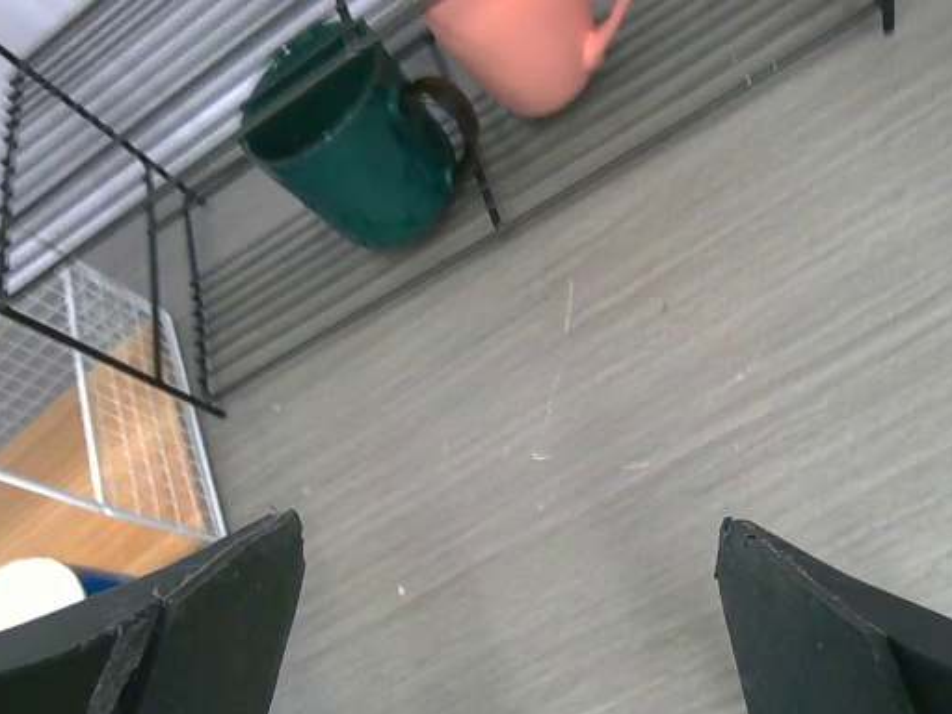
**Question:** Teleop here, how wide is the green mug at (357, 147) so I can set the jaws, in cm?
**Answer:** 8.0 cm

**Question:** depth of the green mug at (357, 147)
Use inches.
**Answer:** 13.6 in

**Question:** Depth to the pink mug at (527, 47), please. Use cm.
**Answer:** 34.8 cm

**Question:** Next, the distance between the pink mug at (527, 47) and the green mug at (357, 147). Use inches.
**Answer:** 3.7 in

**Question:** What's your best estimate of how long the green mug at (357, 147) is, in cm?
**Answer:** 11.9 cm

